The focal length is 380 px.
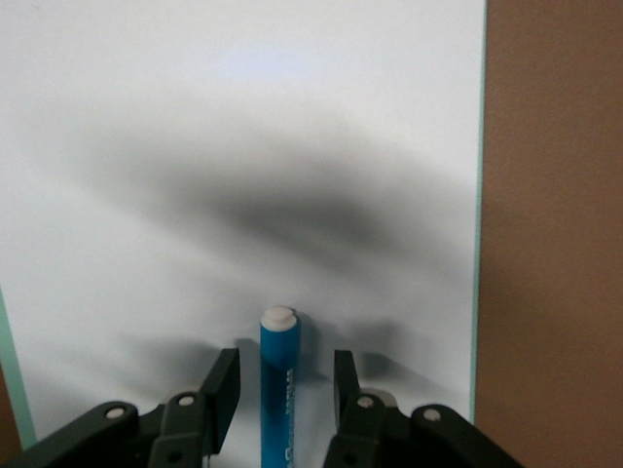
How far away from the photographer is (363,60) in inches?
5.69

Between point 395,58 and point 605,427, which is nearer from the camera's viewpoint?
point 395,58

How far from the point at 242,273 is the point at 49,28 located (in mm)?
122

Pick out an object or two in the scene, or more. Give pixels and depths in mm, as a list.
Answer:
- blue marker (279, 391): 162 mm

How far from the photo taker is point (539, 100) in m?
0.148

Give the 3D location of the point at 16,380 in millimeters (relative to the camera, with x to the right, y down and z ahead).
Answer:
(-142, 69, 179)

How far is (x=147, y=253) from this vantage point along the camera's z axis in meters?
0.163

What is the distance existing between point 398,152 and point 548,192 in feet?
0.214

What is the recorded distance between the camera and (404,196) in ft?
0.509

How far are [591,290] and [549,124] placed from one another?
7.5 cm

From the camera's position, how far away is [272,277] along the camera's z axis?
0.537 ft

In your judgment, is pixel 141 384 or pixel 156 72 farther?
pixel 141 384

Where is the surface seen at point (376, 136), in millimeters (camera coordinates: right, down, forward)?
(25, -40, 150)

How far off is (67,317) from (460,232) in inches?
7.05

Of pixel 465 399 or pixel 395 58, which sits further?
pixel 465 399

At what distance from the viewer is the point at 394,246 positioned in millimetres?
159

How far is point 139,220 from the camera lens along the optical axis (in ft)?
0.526

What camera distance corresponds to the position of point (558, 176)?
0.153 meters
